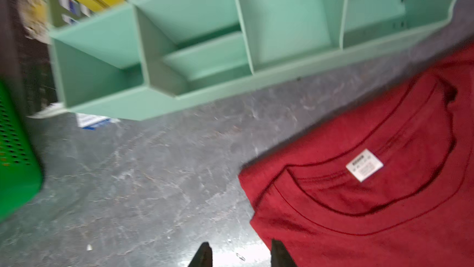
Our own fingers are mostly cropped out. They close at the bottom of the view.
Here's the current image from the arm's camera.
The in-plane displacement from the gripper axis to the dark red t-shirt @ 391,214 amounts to 0.150m right and 0.047m down.
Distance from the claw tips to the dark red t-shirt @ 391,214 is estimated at 0.173m.
